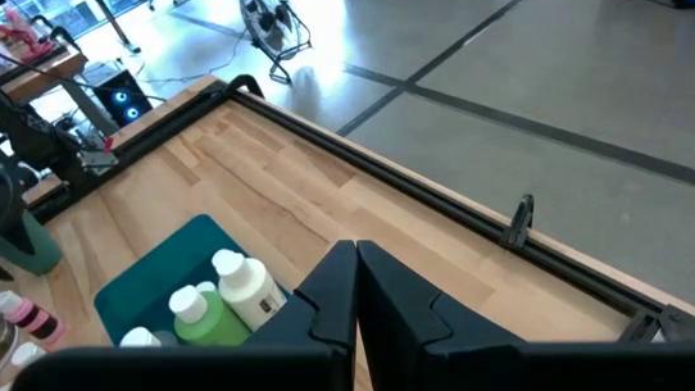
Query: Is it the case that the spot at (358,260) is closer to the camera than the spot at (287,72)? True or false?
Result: True.
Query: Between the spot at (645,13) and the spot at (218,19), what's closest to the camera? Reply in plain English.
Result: Pretty sure it's the spot at (645,13).
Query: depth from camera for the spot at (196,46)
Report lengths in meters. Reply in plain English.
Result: Depth: 3.57 m.
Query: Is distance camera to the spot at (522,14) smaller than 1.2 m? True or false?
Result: False.
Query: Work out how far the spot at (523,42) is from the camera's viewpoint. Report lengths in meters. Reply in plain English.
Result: The camera is 2.35 m from the spot at (523,42).
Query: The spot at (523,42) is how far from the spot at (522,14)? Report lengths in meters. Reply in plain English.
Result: My estimate is 0.33 m.
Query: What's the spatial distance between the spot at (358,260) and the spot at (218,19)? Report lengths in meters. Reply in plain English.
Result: My estimate is 4.33 m.
